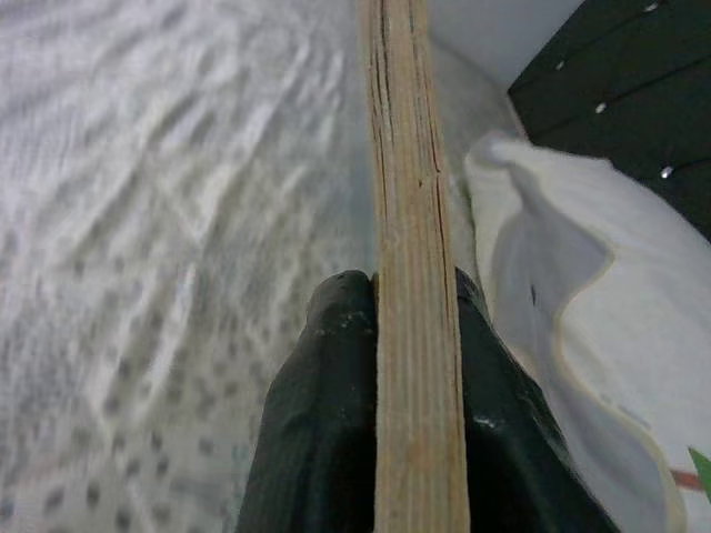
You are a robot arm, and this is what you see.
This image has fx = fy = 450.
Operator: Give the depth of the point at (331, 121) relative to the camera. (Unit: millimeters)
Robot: About 563 millimeters
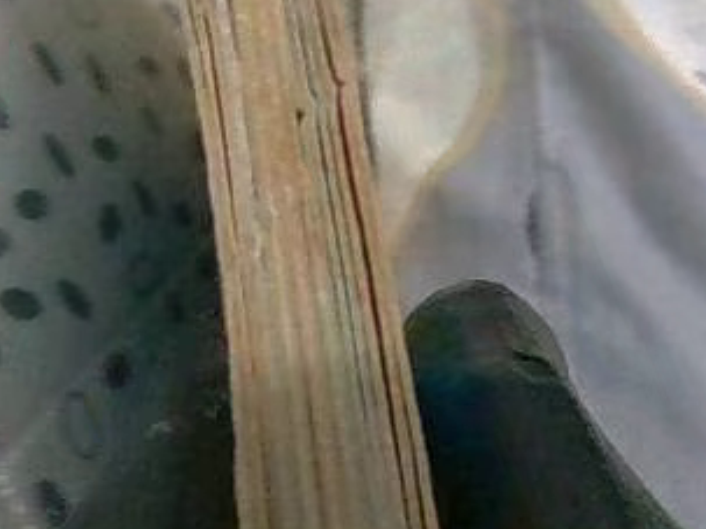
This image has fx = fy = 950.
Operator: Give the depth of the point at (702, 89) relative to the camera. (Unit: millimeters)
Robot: About 238 millimeters
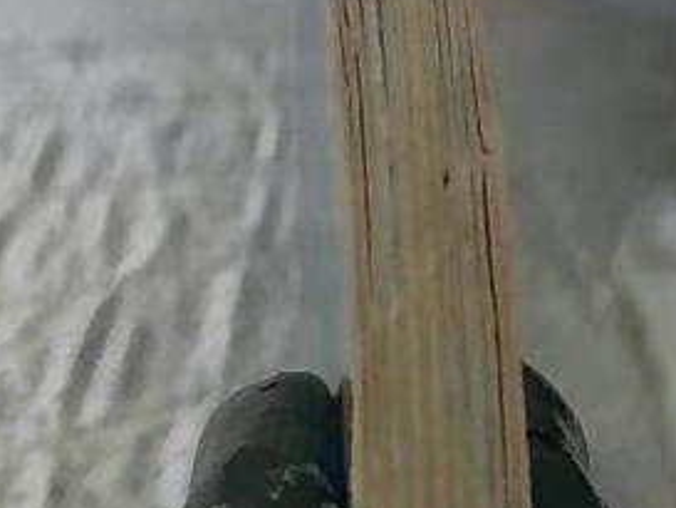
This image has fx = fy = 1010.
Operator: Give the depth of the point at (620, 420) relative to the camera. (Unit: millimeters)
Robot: About 645 millimeters
